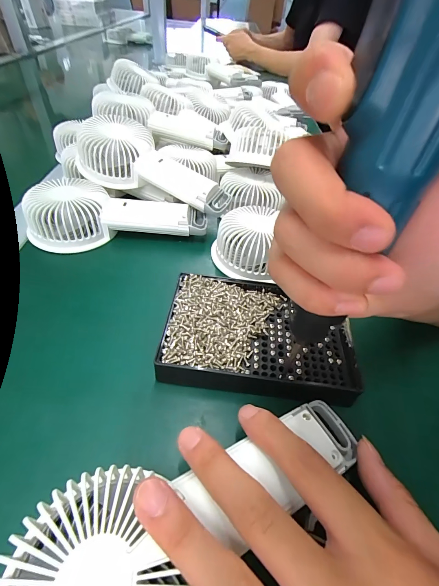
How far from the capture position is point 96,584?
0.337 ft

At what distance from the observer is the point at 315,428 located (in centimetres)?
16.1

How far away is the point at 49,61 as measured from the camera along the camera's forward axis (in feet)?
4.179

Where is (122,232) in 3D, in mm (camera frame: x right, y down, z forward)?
(-102, -63, 301)

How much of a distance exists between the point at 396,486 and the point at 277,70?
1.142 m

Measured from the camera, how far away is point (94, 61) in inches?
52.84

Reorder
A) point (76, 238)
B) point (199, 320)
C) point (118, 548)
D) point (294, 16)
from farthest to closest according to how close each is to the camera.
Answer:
point (294, 16) → point (76, 238) → point (199, 320) → point (118, 548)

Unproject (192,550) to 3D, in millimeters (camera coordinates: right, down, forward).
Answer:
(-10, 94, 104)

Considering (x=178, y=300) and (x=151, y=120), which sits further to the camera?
(x=151, y=120)

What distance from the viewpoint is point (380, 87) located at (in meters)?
0.085

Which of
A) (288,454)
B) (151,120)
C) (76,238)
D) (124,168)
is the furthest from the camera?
(151,120)

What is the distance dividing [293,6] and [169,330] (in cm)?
138.4

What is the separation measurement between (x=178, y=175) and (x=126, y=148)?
6.1 cm

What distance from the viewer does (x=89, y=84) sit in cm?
145.3

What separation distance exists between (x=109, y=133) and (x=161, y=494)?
0.324 meters

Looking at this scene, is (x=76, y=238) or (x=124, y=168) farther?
(x=124, y=168)

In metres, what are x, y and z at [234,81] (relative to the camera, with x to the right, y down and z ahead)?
(0.031, -0.439, 0.594)

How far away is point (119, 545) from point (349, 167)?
167 mm

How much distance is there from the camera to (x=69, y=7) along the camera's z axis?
4.022 feet

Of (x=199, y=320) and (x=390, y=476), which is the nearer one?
(x=390, y=476)

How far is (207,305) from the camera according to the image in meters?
0.222

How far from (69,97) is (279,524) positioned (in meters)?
1.910

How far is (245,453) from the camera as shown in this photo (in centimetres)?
15.1
